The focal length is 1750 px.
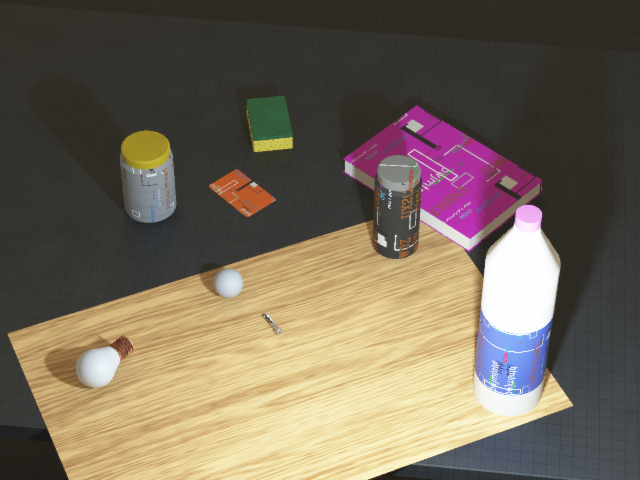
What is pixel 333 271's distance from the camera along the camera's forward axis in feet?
7.767

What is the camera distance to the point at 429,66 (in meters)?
2.674

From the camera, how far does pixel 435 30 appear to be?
381.6 cm

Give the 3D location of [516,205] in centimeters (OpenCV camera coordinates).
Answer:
(27.4, -4.8, 244.0)

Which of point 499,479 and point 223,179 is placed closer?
point 499,479

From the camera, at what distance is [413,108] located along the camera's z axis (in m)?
2.566

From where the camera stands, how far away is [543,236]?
2023 mm

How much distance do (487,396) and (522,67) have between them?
679 millimetres

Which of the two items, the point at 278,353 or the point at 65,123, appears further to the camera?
the point at 65,123

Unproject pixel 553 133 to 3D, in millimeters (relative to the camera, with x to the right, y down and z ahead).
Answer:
(343, -156, 2567)

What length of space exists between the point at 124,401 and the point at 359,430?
0.299 m

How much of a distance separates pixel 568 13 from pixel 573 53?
1.193 m

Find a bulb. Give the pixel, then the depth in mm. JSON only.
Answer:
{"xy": [102, 362], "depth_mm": 2192}

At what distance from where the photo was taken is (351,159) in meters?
2.488

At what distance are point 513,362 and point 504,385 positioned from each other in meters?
0.045

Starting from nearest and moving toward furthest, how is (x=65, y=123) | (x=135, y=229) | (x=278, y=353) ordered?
1. (x=278, y=353)
2. (x=135, y=229)
3. (x=65, y=123)

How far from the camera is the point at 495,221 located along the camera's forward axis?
95.06 inches

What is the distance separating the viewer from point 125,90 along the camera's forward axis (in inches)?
103.63
